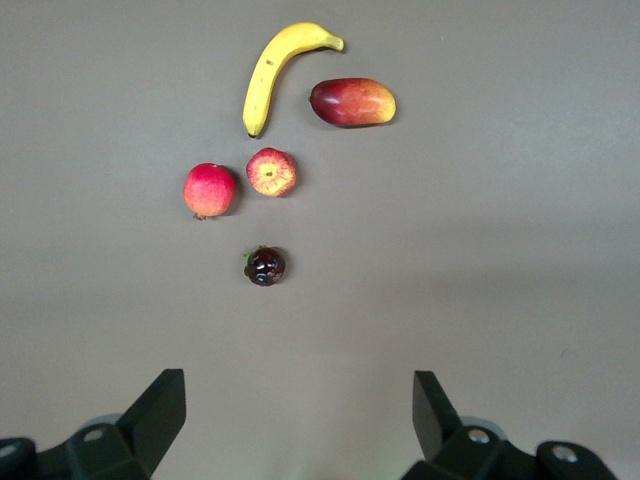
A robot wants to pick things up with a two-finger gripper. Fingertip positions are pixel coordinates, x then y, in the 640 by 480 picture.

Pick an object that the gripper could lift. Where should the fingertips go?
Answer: [[256, 45], [293, 86]]

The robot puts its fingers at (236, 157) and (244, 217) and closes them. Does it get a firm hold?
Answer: No

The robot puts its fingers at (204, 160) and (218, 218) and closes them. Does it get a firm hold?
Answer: Yes

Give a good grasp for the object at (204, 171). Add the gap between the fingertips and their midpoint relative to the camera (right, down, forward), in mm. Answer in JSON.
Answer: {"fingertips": [[207, 159], [214, 219]], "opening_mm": 90, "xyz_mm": [-169, -82, 586]}

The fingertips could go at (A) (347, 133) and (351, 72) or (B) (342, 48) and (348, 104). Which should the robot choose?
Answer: A

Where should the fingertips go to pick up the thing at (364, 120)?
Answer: [[351, 73], [352, 132]]

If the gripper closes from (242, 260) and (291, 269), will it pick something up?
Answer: Yes

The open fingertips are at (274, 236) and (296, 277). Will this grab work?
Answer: No

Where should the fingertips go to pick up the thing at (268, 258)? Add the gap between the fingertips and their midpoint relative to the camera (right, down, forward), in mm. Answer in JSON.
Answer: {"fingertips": [[249, 247], [284, 282]], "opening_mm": 79, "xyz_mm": [-89, 33, 616]}

